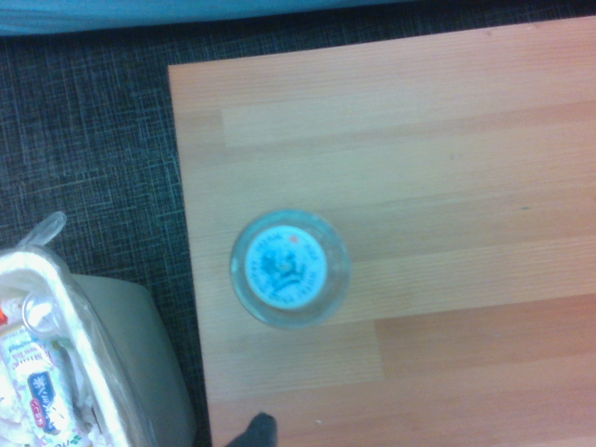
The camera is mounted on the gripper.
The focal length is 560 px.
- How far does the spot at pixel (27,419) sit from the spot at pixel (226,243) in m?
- 0.305 m
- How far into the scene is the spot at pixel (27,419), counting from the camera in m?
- 0.558 m
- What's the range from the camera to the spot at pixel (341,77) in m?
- 0.443 m
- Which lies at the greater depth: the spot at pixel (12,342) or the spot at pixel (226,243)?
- the spot at pixel (12,342)
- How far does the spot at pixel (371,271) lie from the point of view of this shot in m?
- 0.429 m
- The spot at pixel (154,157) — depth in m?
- 0.905 m
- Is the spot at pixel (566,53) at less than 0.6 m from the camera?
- yes
